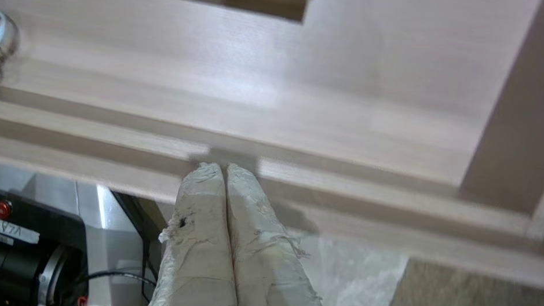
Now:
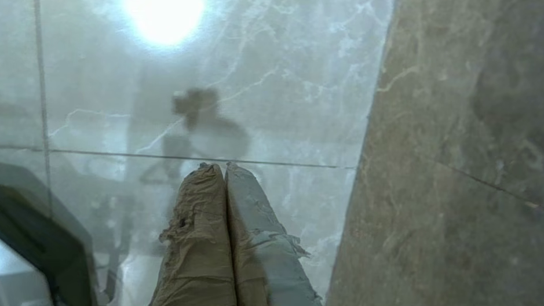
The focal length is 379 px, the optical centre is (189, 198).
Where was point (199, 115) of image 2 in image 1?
hidden
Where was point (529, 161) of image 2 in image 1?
out of view
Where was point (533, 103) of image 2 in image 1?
out of view
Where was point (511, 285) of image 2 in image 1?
out of view
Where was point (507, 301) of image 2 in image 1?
out of view
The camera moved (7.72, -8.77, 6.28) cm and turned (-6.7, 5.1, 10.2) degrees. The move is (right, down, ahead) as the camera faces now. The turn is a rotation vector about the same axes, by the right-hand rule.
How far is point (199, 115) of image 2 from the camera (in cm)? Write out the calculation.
Match in image 1: hidden, so can't triangulate
Estimated depth ~ 61.6 cm
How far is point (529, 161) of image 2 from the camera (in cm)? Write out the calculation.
Match in image 1: out of view, so can't triangulate
Estimated depth ~ 35.0 cm
